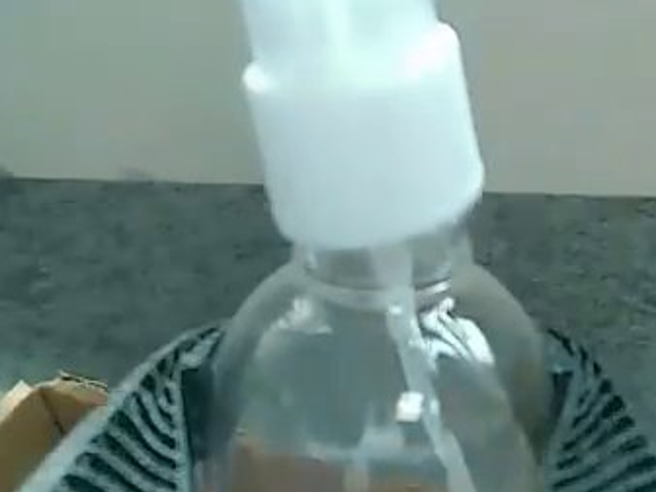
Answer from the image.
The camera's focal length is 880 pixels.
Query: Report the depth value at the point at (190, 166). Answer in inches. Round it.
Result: 14 inches
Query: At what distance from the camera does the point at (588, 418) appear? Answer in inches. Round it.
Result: 4 inches
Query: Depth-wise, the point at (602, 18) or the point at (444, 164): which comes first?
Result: the point at (444, 164)
